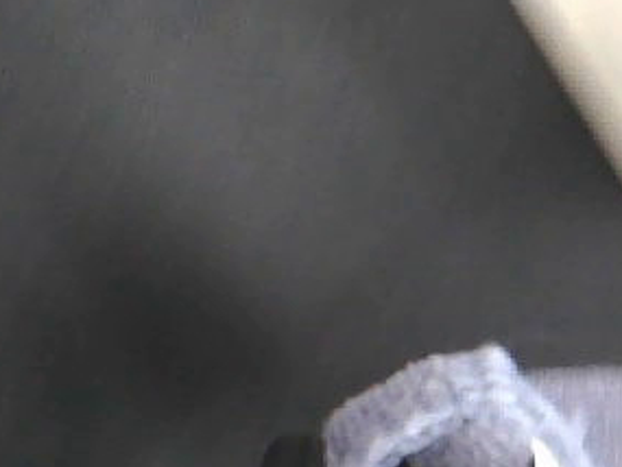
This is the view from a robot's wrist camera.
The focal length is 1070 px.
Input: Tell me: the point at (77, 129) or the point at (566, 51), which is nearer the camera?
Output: The point at (77, 129).
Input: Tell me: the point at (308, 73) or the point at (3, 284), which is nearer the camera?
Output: The point at (3, 284).
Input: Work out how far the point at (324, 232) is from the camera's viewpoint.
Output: 46.8 centimeters.
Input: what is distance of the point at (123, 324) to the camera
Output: 43.2 centimeters.
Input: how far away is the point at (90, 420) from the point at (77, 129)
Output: 12.1 centimeters.
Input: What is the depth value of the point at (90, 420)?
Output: 41.7 centimeters.
